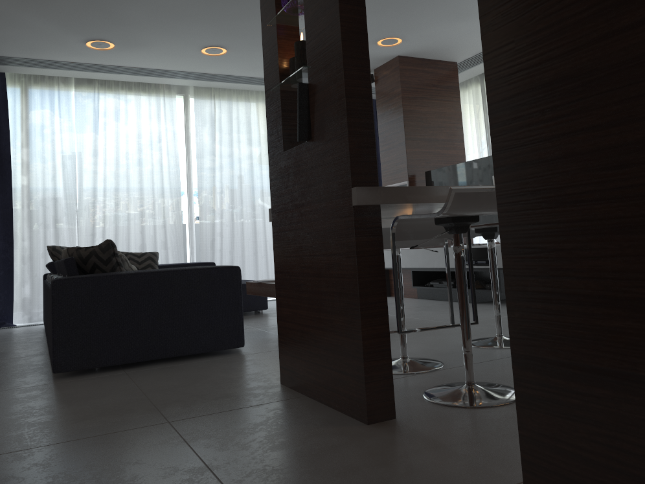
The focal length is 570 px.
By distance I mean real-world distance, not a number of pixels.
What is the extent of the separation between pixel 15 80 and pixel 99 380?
4.33m

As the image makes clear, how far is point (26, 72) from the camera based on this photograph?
575 centimetres

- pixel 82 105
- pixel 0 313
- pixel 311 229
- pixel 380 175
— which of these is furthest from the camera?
pixel 380 175

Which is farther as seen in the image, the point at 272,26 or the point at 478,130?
the point at 478,130

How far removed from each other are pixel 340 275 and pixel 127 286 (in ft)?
5.14

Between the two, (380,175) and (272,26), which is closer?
(272,26)

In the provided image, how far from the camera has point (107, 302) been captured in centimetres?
304

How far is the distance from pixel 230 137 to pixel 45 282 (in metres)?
2.82

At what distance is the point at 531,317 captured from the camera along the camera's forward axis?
123 centimetres

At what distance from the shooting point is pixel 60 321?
2.94 meters

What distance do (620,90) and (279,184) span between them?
1604 millimetres

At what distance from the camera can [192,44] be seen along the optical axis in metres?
5.24

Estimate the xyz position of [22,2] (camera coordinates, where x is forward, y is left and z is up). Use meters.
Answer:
(4.18, 2.27, 1.80)

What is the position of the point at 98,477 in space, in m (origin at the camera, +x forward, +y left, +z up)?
(1.59, 0.60, -0.62)

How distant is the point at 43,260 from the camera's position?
592 cm

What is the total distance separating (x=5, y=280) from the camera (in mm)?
5721

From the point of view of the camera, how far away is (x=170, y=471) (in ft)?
5.23

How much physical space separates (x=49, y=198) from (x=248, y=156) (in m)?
2.23

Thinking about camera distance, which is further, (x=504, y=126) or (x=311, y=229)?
(x=311, y=229)

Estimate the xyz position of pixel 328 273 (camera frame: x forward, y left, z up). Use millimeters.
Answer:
(2071, -20, -110)

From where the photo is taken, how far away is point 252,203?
22.5 ft

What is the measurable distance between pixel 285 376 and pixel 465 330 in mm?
797

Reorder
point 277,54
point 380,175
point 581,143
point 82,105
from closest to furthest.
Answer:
point 581,143 < point 277,54 < point 82,105 < point 380,175
